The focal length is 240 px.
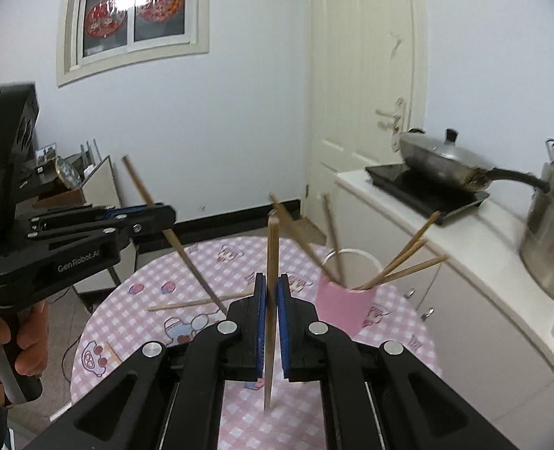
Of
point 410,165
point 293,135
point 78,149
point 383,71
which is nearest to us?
point 410,165

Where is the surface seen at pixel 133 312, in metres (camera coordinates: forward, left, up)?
(0.340, 0.241, -0.150)

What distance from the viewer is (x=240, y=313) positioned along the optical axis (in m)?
0.089

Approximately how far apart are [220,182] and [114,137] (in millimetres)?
821

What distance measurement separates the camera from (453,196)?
1.608 ft

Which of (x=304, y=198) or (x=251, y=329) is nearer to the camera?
(x=251, y=329)

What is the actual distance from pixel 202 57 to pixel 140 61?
0.402 m

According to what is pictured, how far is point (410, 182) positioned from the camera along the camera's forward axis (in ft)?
1.825

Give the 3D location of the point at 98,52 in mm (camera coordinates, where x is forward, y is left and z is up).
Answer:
(945, 1152, 1124)

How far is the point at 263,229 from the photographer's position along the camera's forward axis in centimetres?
182.3

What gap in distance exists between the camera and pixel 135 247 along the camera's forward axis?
5.099ft

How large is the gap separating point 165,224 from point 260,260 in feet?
1.042

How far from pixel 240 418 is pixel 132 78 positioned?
5.446 feet

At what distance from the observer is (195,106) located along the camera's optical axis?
4.435ft

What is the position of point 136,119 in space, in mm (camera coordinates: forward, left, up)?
(1235, 879, 664)

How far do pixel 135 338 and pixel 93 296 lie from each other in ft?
3.799

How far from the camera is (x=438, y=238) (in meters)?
0.419

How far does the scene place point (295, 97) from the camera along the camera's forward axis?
5.114 feet

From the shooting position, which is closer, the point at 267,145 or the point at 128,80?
the point at 128,80

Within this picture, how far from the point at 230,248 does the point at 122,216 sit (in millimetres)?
375

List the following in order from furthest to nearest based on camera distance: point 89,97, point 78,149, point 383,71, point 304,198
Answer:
point 304,198 → point 78,149 → point 89,97 → point 383,71

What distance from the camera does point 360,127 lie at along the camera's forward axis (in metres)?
1.180
